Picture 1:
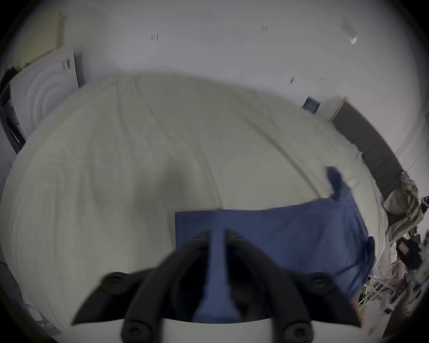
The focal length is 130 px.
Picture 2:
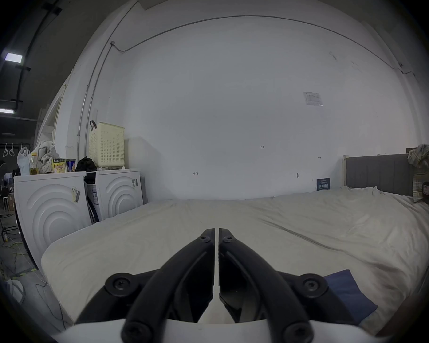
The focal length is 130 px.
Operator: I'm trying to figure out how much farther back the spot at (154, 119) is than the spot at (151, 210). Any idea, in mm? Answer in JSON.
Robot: {"result_mm": 458}
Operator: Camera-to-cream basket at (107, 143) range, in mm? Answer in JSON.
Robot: {"result_mm": 1049}
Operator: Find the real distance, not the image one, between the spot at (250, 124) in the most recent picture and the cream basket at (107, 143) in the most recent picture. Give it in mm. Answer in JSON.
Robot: {"result_mm": 1429}
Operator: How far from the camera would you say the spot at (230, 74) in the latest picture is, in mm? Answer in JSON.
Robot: {"result_mm": 1179}
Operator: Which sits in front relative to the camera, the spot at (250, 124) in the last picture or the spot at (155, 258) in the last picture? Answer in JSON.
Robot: {"result": "spot at (155, 258) in the last picture"}
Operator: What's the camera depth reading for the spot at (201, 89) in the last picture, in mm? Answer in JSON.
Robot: {"result_mm": 1239}
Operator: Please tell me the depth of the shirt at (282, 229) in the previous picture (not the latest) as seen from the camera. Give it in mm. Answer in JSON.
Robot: {"result_mm": 208}
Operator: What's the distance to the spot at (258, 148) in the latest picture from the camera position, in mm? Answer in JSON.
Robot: {"result_mm": 1174}
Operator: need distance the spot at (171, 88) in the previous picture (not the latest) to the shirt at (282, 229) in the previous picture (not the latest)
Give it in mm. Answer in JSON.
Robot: {"result_mm": 577}
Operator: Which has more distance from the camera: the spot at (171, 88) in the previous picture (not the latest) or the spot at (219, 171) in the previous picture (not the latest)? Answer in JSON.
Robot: {"result": "spot at (171, 88) in the previous picture (not the latest)"}
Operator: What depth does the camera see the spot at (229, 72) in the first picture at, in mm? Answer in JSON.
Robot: {"result_mm": 721}
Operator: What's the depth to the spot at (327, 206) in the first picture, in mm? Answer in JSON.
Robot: {"result_mm": 266}
